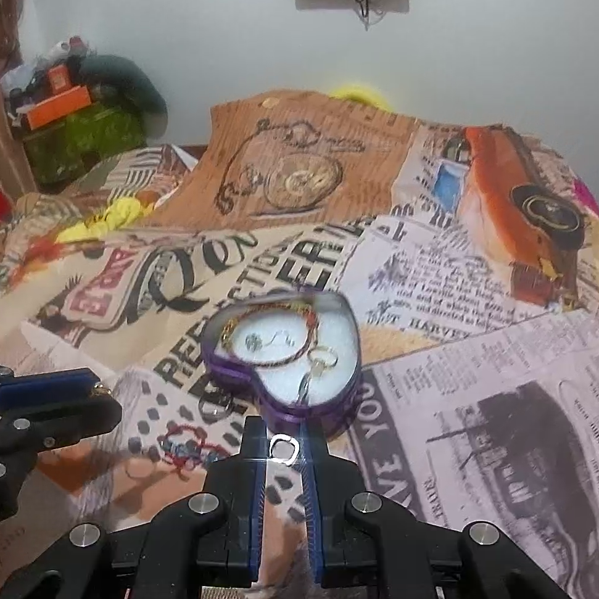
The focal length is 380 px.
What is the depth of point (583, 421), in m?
0.181
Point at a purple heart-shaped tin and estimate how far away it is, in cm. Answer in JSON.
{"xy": [338, 404], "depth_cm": 20.0}
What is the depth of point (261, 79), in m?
1.290
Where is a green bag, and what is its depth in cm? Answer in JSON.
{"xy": [84, 131], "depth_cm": 129.1}
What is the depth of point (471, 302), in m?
0.278
